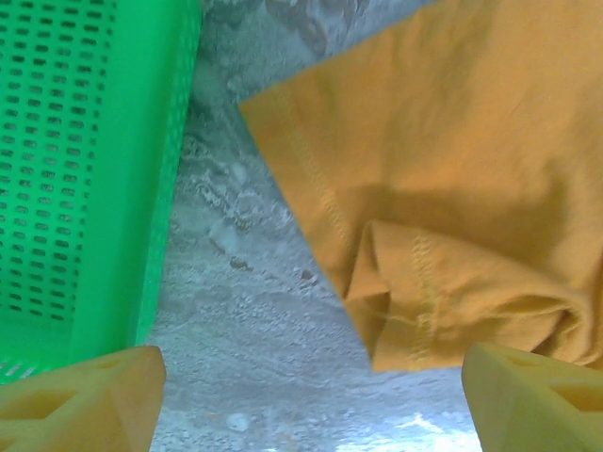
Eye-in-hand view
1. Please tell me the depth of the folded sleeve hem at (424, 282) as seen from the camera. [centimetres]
Around 15.1 centimetres.
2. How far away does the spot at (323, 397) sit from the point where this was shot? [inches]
Around 7.2 inches.
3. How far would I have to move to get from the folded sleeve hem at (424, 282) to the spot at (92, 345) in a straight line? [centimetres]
Around 11.9 centimetres.
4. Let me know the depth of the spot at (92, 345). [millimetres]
Around 99 millimetres.
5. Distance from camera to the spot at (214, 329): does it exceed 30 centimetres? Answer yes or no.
No.
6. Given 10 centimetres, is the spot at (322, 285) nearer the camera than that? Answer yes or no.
No.
